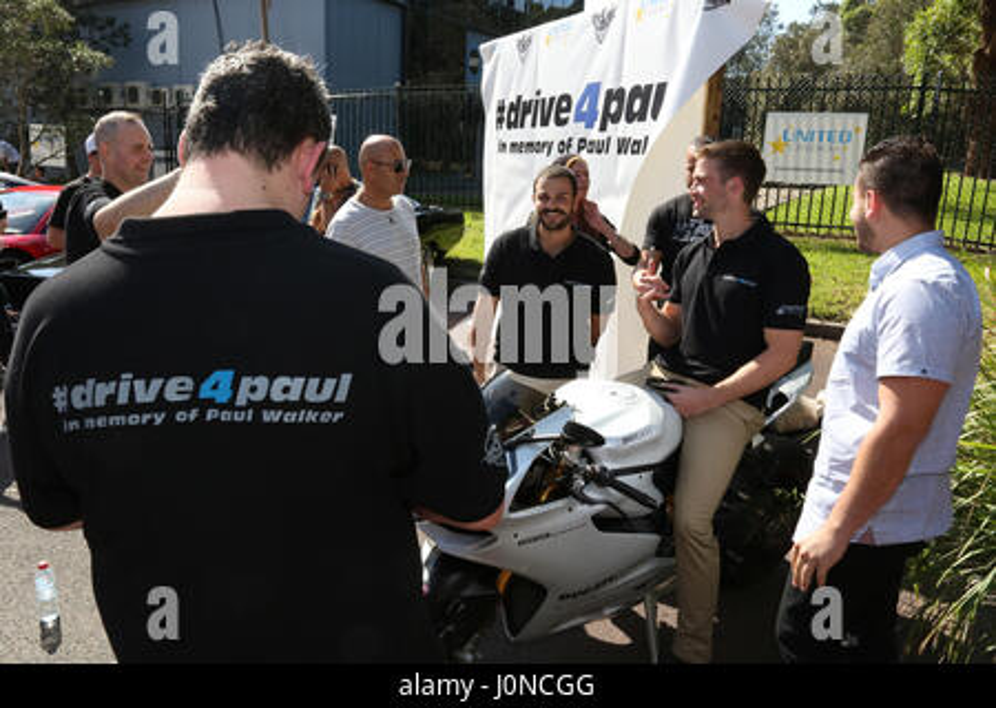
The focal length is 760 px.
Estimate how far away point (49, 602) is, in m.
3.057
